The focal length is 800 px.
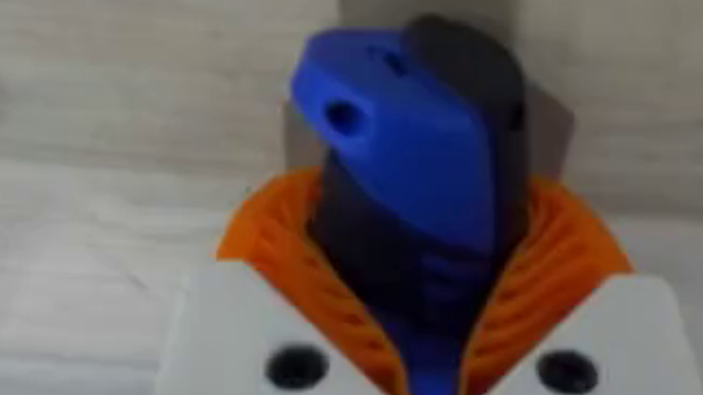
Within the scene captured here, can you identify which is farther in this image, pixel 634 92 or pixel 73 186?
pixel 73 186

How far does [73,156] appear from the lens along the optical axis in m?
0.206

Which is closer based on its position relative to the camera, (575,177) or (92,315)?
(575,177)

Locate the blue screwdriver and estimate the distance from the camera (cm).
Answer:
(411, 175), 16.1 cm

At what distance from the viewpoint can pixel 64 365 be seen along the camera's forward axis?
270 millimetres

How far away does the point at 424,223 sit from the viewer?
0.167 meters

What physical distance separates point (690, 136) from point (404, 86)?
0.075m

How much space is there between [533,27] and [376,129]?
0.044 meters

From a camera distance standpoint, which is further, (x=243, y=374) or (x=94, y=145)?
(x=94, y=145)

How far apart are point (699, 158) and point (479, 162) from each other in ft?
0.208

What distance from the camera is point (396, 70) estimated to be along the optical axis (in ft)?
0.515

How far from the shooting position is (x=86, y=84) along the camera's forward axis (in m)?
0.189

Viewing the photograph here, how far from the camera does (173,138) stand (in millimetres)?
198

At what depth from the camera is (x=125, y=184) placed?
0.691ft

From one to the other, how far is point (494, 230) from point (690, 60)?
57 millimetres

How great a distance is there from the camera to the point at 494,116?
0.154 m

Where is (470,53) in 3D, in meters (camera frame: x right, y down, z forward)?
(0.024, -0.029, 0.160)

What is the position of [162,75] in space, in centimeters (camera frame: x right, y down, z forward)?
(-4.3, -2.8, 18.6)
